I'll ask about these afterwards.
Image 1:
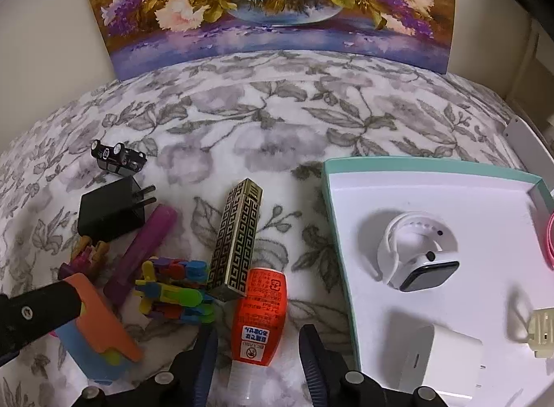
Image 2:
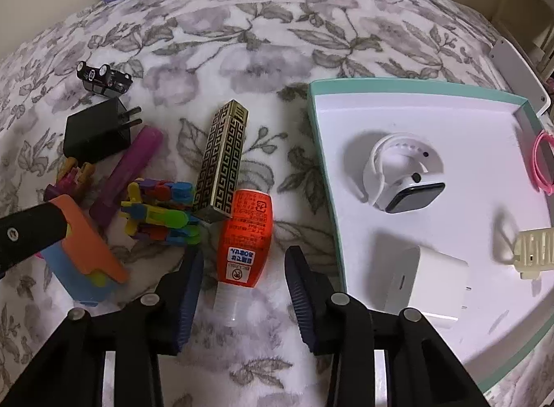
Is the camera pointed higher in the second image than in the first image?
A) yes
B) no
B
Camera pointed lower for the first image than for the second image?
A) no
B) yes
A
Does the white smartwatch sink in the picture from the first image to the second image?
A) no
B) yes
A
